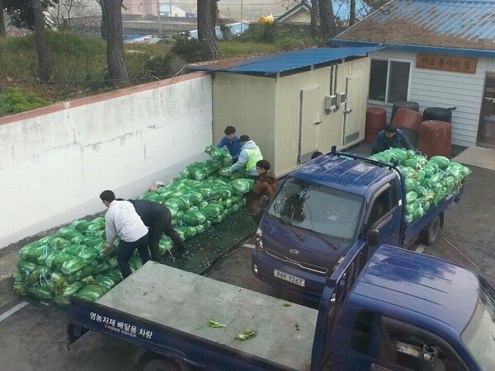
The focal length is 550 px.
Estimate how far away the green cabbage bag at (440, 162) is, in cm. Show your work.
Endpoints: (432, 156), (447, 167)
True size ≈ 36.5 cm
Size in the image = √((447 − 432)² + (167 − 156)²) = 19 px
Depth = focal length × true size ÷ size in the image = 550 × 36.5 ÷ 19 = 1056.6 cm
